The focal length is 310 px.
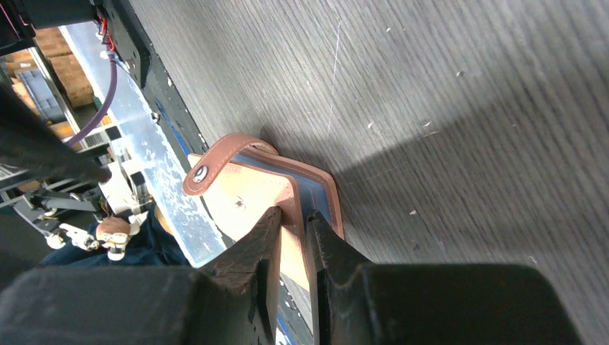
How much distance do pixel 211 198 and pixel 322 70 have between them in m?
0.12

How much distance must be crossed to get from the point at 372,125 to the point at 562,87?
5.3 centimetres

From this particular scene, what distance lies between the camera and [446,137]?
0.287 ft

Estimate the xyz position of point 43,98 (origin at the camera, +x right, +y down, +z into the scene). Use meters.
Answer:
(-2.542, -0.774, 3.035)

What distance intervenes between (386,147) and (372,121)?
10mm

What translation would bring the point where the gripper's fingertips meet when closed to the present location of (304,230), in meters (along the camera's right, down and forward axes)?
(0.005, 0.006, -0.009)

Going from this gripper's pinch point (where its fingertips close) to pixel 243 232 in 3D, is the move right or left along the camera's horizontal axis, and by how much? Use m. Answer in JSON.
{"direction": "left", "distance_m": 0.032}

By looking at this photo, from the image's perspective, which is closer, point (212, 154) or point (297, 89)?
point (297, 89)

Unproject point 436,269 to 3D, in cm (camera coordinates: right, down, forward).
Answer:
(1.5, 1.0, 3.4)

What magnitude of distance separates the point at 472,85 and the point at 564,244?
0.148ft

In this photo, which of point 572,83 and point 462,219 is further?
point 462,219

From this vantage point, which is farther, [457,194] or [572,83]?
[457,194]

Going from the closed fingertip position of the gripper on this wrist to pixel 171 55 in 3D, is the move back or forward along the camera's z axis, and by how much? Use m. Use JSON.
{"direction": "forward", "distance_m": 0.084}

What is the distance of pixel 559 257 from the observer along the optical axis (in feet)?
0.25

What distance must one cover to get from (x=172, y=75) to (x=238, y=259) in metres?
0.21

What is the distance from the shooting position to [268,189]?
0.14 m

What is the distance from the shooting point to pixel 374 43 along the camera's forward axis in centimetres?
9.2

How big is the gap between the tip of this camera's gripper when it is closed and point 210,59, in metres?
0.11

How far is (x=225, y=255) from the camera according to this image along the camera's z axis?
0.288 ft

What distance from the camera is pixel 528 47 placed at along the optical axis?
2.51 inches

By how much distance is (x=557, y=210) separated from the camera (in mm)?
73

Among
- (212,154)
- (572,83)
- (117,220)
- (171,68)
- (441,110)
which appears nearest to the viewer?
(572,83)

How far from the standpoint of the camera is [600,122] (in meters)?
0.06

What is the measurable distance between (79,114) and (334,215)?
3939 mm

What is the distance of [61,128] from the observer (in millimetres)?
3120

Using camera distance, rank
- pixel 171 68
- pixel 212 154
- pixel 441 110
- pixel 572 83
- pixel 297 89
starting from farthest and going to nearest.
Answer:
1. pixel 171 68
2. pixel 212 154
3. pixel 297 89
4. pixel 441 110
5. pixel 572 83

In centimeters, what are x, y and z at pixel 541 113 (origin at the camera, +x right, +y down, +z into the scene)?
(5.3, -1.4, 6.7)
